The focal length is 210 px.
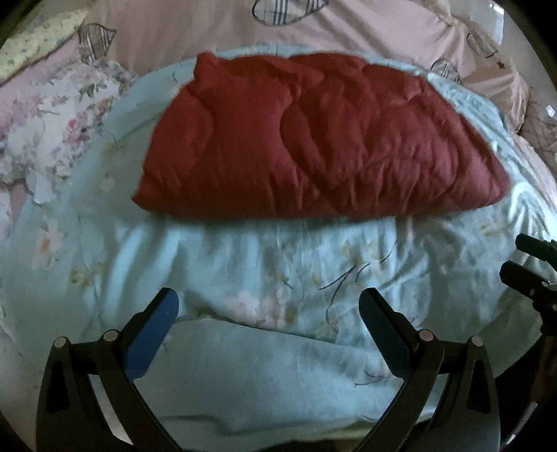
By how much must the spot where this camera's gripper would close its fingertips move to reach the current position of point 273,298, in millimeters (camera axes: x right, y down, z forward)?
(4, 30, 60)

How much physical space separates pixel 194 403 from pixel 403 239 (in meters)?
0.273

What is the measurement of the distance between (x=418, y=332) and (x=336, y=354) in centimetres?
12.3

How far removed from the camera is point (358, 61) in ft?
0.854

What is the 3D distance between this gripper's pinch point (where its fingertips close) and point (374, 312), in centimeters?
6.6

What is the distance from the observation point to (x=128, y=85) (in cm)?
42.0

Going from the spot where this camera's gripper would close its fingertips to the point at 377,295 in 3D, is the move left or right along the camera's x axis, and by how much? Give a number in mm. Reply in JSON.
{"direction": "right", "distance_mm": 54}

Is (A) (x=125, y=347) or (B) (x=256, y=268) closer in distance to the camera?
(A) (x=125, y=347)

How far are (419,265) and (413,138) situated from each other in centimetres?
14.0

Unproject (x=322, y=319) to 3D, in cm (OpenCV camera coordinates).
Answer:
(5.0, 8.4, 18.2)

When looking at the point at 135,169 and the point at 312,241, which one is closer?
the point at 312,241

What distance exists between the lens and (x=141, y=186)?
18.5 cm

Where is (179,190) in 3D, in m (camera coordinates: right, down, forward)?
(-0.081, -0.034, 0.181)

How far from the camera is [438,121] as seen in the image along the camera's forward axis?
0.187m

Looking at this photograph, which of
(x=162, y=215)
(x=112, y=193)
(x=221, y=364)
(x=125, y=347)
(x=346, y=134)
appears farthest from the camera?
(x=112, y=193)

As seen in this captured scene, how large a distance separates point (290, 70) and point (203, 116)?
13.3 centimetres

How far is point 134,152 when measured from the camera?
0.999 ft

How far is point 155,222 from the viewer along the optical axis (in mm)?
225

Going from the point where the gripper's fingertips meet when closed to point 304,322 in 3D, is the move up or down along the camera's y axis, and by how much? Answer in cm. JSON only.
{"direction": "down", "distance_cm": 5.1}

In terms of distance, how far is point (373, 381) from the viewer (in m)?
0.150

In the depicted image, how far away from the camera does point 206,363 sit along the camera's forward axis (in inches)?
5.71

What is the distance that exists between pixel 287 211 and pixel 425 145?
16.2 cm

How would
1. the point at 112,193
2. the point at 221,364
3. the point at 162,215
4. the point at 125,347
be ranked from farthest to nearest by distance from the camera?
the point at 112,193, the point at 162,215, the point at 221,364, the point at 125,347

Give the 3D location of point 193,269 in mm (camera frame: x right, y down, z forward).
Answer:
(-75, 41, 201)

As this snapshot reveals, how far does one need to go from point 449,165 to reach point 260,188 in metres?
0.205

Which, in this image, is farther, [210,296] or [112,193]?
[112,193]

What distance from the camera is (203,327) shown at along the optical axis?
0.564 ft
